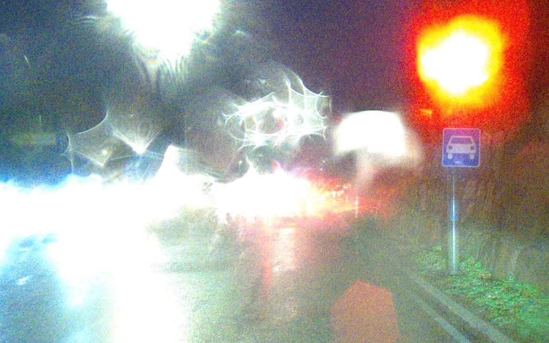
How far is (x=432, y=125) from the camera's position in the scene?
34.1ft

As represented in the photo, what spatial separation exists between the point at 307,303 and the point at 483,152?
3893 mm

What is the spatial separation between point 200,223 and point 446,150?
18.1 m

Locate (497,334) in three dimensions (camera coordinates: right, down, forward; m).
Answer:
(2.35, 1.63, 6.60)

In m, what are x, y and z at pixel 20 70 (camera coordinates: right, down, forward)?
(-7.52, -2.85, 19.65)

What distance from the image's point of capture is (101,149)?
2032 centimetres

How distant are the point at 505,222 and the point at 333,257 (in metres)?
5.25

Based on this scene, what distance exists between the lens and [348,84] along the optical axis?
25.0 metres

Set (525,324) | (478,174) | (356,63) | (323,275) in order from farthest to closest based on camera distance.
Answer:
(356,63) → (478,174) → (323,275) → (525,324)

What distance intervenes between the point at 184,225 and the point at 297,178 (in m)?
46.3

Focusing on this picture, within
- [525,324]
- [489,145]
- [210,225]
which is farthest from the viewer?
[210,225]

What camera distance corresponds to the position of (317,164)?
71.3 metres

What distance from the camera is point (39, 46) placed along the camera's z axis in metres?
19.7

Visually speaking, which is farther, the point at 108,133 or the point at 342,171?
the point at 342,171

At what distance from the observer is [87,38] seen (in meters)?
20.2

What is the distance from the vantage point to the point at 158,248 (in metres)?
16.1

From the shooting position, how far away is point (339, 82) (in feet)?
82.2

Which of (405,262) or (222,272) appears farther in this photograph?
(405,262)

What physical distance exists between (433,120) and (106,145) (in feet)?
42.0

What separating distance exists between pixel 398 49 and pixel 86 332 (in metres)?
6.31

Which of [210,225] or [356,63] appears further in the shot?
[210,225]

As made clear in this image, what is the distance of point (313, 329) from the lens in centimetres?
729

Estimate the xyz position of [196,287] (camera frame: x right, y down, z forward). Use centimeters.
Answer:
(-117, 168, 976)
